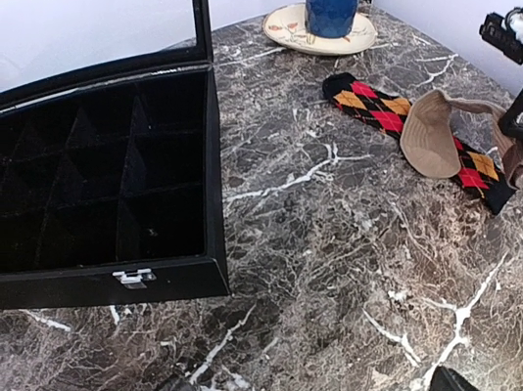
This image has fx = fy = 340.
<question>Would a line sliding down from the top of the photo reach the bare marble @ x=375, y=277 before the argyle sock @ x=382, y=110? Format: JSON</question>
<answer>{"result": "no"}</answer>
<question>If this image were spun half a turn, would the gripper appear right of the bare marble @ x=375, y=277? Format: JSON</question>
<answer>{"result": "yes"}</answer>
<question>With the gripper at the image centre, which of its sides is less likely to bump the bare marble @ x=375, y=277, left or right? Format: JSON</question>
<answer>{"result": "left"}</answer>
